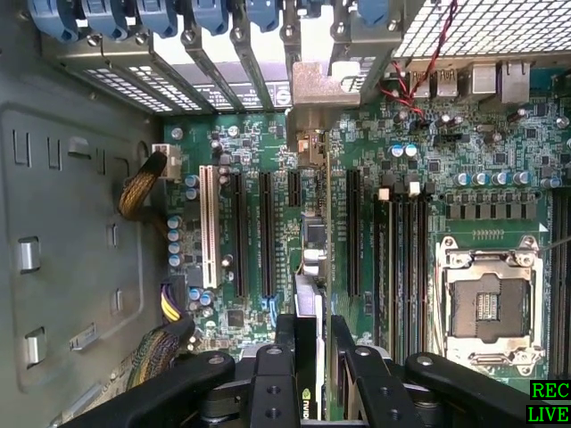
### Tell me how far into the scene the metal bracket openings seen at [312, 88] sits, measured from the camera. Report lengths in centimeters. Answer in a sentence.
Along the camera's viewing axis, the metal bracket openings seen at [312, 88] are 13.2 centimetres out.

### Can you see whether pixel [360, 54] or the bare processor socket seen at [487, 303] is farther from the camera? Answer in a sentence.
For pixel [360, 54] versus the bare processor socket seen at [487, 303], the deeper object is the bare processor socket seen at [487, 303].

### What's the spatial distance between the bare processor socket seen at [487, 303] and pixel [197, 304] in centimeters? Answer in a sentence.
In the real scene, the bare processor socket seen at [487, 303] and pixel [197, 304] are separated by 20.8 centimetres, point to point.

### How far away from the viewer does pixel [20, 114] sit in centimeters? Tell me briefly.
The photo places pixel [20, 114] at a depth of 13.7 centimetres.

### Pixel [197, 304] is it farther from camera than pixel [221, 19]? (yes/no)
yes

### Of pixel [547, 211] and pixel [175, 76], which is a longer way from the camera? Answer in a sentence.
Ranking pixel [547, 211] and pixel [175, 76] by depth, the farther comes out as pixel [547, 211].

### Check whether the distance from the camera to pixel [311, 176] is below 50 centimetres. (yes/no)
yes

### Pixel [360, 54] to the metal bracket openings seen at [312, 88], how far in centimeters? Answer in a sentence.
Between pixel [360, 54] and the metal bracket openings seen at [312, 88], the distance is 3.7 centimetres.

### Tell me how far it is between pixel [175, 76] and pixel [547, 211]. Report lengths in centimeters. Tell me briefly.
Pixel [175, 76] and pixel [547, 211] sit about 25.8 centimetres from each other.

